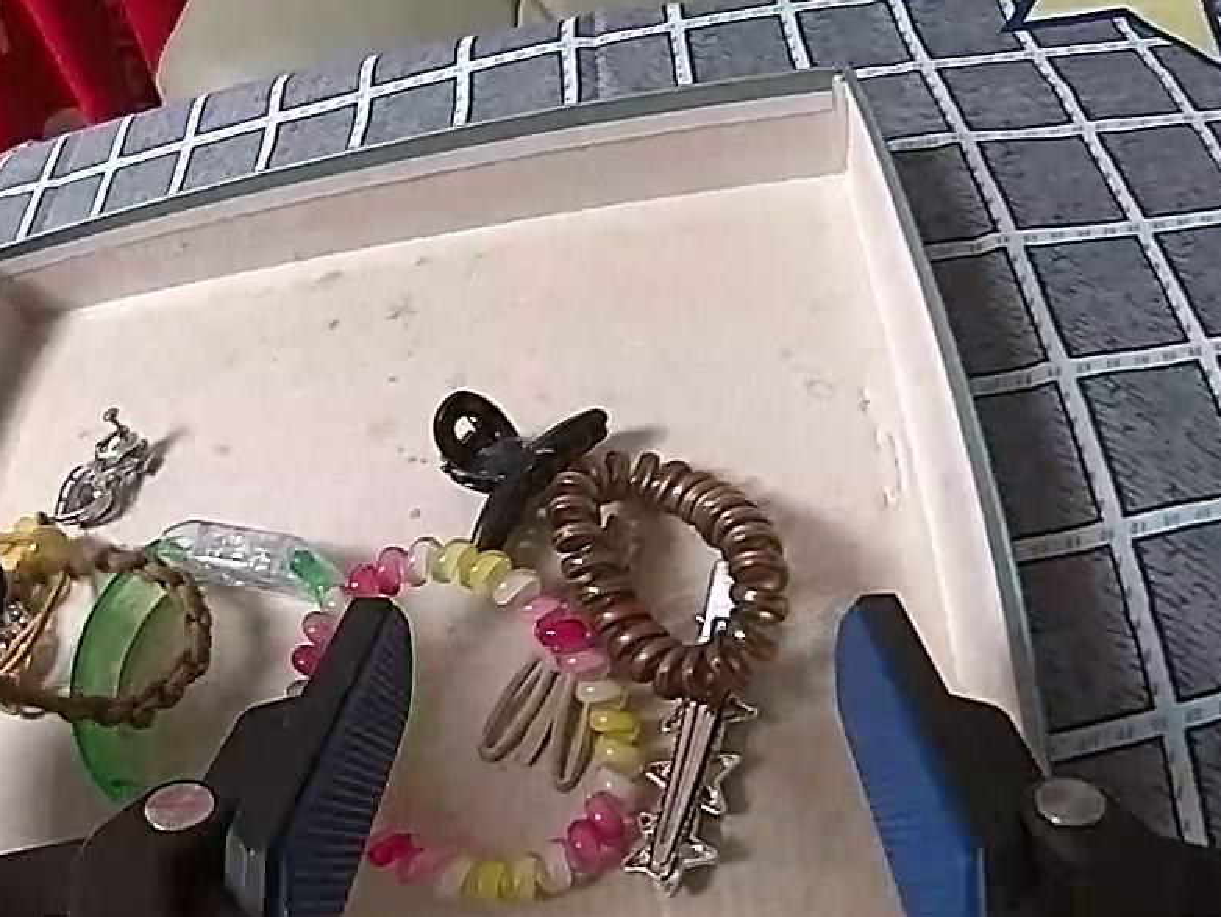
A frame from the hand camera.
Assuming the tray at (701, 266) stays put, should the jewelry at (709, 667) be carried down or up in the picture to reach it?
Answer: up
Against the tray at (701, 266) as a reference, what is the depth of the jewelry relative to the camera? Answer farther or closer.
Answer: closer
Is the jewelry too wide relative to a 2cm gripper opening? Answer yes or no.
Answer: yes
